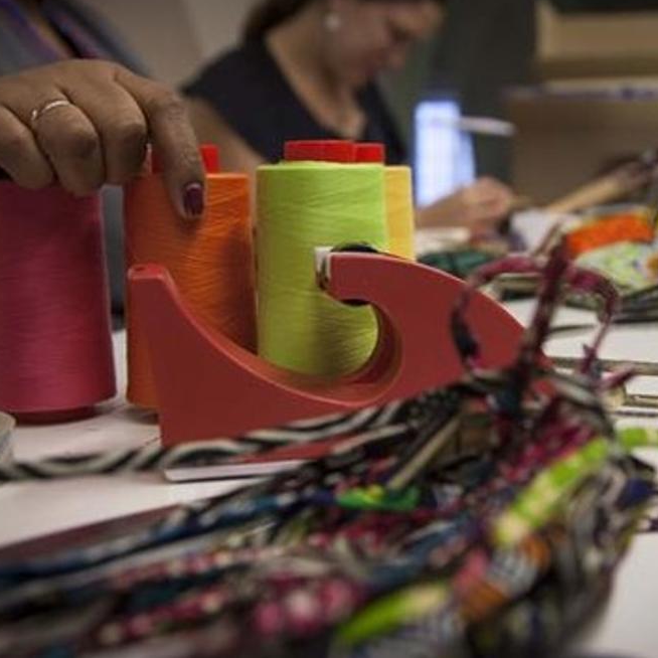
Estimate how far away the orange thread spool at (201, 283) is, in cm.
48.1
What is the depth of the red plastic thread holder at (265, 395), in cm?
41.7
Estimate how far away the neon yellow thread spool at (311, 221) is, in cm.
46.1
